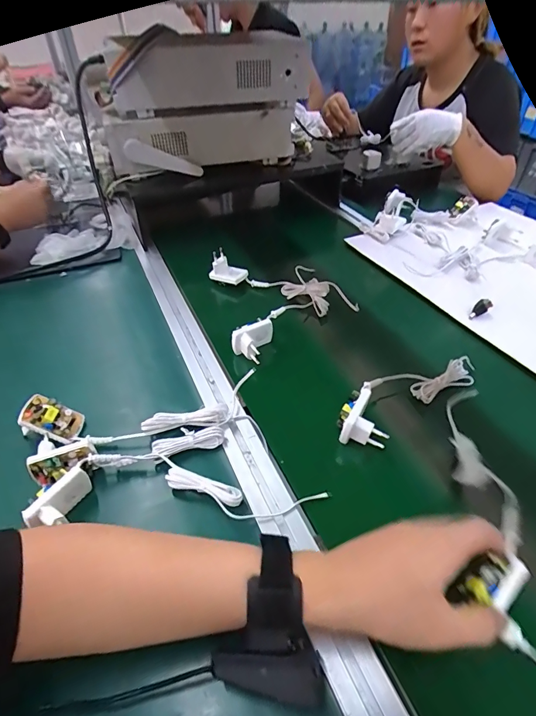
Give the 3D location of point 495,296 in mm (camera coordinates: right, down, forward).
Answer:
(370, -99, 643)

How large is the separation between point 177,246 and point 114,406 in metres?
0.491

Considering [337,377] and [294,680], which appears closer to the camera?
[294,680]

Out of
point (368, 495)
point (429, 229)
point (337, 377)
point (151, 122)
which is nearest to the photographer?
point (368, 495)

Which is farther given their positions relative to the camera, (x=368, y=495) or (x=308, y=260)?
(x=308, y=260)

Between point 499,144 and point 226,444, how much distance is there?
1.107 m

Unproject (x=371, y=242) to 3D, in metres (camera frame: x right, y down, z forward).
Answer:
(0.204, -0.227, 0.780)

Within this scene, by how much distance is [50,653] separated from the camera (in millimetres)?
262

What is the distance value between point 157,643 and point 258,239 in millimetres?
1069

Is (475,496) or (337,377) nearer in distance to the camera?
(475,496)

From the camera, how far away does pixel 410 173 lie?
0.996 meters

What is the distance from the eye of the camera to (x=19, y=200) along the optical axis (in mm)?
852

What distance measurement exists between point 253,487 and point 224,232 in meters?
0.933

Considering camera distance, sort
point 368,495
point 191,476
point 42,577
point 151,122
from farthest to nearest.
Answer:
point 151,122
point 368,495
point 191,476
point 42,577

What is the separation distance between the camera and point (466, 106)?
1.025 m

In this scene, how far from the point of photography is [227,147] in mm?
833

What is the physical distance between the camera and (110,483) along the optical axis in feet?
1.380

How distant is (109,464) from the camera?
1.330ft

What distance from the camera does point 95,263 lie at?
0.749 meters

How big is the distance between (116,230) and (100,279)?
0.387ft

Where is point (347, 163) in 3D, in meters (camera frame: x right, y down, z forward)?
(0.228, -0.554, 1.132)

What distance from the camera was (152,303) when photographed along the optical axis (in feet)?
2.624

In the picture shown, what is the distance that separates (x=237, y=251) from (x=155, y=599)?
104.7cm
